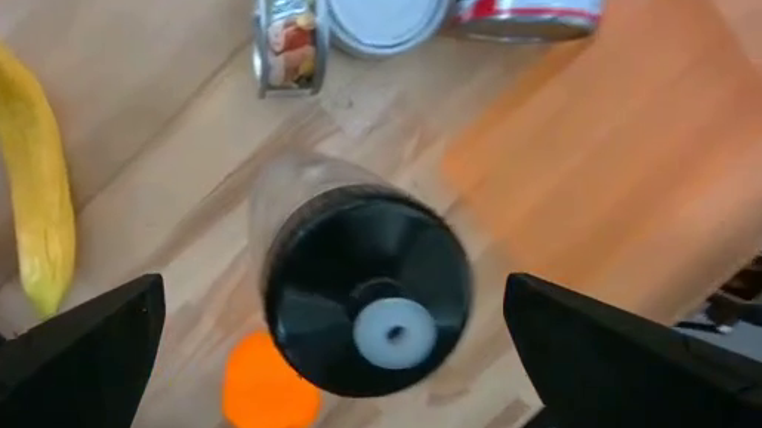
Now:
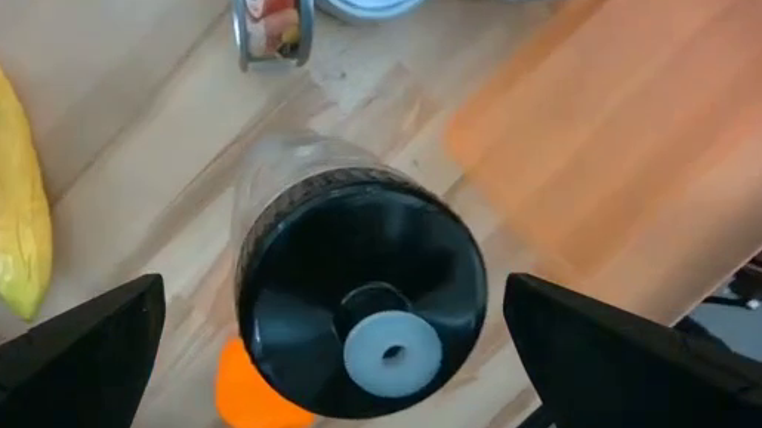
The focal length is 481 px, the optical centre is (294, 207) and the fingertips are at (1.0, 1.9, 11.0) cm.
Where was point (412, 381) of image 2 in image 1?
[411, 357]
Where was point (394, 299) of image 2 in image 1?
[396, 293]
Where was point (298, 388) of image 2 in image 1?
[313, 367]
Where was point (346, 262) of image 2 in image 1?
[358, 259]
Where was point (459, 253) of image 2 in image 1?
[451, 254]
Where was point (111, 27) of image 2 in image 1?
[140, 53]
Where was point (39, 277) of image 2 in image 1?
[62, 278]
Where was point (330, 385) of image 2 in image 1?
[341, 363]
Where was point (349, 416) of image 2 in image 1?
[357, 395]
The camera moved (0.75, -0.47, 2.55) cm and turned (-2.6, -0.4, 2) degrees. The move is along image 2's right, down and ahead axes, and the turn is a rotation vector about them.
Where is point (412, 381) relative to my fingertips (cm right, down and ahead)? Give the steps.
In image 1: (411, 357)
Lens distortion: small
Without the rotation = (411, 357) rotated by (2.6, 0.4, -2) degrees = (418, 329)
Shift in y = 329 - 381 = -52 px
Pixels from centre = 329 - 207 = 122 px
Depth = (focal length · move down - pixels from centre · move ahead) / shift = (481 · (-0.47) - 122 · 2.55) / (-52) = (-226.07 - 311.1) / (-52) = -537.17 / (-52) = 10.3 cm
Right of the camera = (x - centre x) · depth / focal length = (412 - 294) · 10.3 / 481 = 2.5 cm
Down from the camera = (y - centre y) · depth / focal length = (381 - 207) · 10.3 / 481 = 3.7 cm
Offset = (right, down, depth) - fingertips = (2.5, 3.7, 10.3) - (1.0, 1.9, 11.0) = (1.5, 1.8, -0.7) cm
Would closing now pinch that exact spot? maybe
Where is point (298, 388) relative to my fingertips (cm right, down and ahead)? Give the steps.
In image 1: (313, 367)
Lens distortion: small
Without the rotation = (313, 367) rotated by (2.6, 0.4, -2) degrees = (321, 342)
Shift in y = 342 - 388 = -46 px
Pixels from centre = 342 - 207 = 135 px
Depth = (focal length · move down - pixels from centre · move ahead) / shift = (481 · (-0.47) - 135 · 2.55) / (-46) = (-226.07 - 344.25) / (-46) = -570.32 / (-46) = 12.4 cm
Right of the camera = (x - centre x) · depth / focal length = (298 - 294) · 12.4 / 481 = 0.1 cm
Down from the camera = (y - centre y) · depth / focal length = (388 - 207) · 12.4 / 481 = 4.7 cm
Offset = (right, down, depth) - fingertips = (0.1, 4.7, 12.4) - (1.0, 1.9, 11.0) = (-0.9, 2.8, 1.4) cm
Would closing now pinch that exact spot? no
